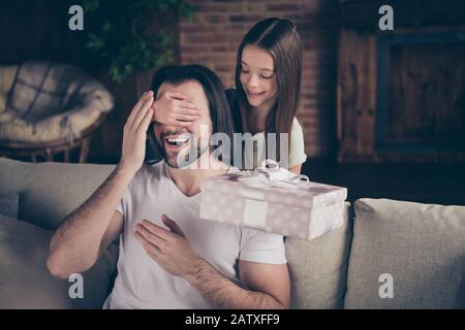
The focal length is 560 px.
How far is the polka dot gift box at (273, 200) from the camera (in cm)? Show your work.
Edges: (203, 183), (344, 213)
Actual size ≈ 26.1 cm
Size in the image = √((344 − 203)² + (213 − 183)²) = 144 px
Distance from the camera = focal length × actual size / size in the image = 560 × 26.1 / 144 = 101.5 cm
